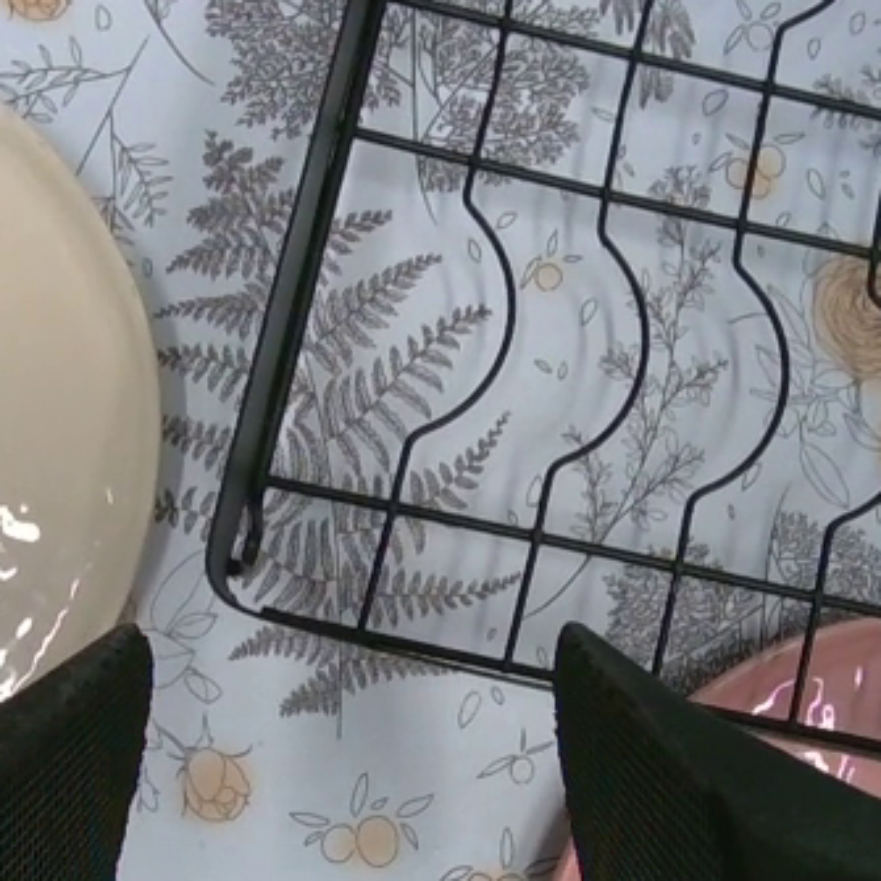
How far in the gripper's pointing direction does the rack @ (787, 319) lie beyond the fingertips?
14.2 centimeters
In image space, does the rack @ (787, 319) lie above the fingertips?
yep
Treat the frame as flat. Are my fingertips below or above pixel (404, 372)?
below
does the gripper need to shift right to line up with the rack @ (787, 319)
yep
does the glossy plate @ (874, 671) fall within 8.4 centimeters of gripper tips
nope
